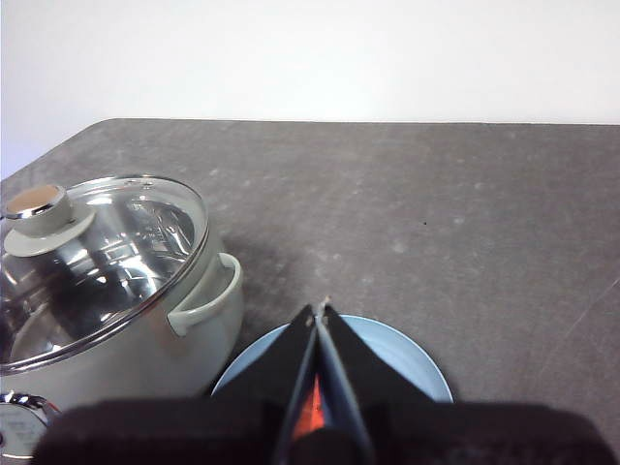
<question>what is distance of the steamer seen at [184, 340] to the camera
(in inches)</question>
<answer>approx. 13.2 in</answer>
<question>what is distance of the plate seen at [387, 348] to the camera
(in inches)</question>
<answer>approx. 15.6 in</answer>
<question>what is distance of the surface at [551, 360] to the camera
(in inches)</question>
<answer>approx. 14.8 in</answer>
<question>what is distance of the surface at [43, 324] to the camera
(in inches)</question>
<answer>approx. 16.7 in</answer>
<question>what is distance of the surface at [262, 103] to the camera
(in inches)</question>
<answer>approx. 34.0 in</answer>
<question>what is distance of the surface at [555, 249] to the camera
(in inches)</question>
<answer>approx. 18.7 in</answer>
